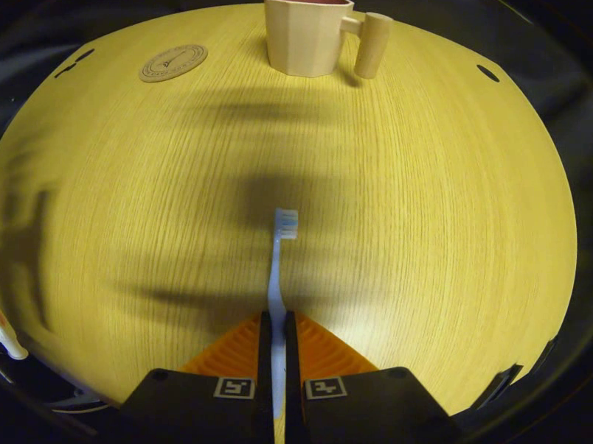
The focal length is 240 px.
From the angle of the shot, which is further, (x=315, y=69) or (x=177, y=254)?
(x=315, y=69)

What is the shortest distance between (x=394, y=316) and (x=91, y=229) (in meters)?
0.252

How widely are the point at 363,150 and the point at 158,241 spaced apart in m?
0.173

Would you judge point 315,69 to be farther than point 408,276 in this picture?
Yes

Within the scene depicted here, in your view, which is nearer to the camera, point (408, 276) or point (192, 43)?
point (408, 276)

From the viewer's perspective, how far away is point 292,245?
154 millimetres

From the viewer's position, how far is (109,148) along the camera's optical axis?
0.166 m

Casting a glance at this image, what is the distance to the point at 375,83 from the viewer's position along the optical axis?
0.195 m

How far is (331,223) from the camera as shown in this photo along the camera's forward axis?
0.158 meters

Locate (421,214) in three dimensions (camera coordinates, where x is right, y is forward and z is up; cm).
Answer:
(9.5, 16.3, 0.6)

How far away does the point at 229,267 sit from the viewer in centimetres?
14.8

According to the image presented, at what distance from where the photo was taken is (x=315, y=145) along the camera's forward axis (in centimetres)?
17.3

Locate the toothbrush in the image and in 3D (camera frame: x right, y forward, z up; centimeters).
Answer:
(276, 298), at (-1.2, 14.2, -5.5)

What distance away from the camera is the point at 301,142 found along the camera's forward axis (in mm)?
173

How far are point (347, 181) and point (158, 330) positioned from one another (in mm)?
186

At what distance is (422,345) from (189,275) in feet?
0.597

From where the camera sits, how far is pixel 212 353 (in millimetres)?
89

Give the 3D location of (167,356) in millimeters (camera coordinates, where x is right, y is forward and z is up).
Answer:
(-92, 129, -114)
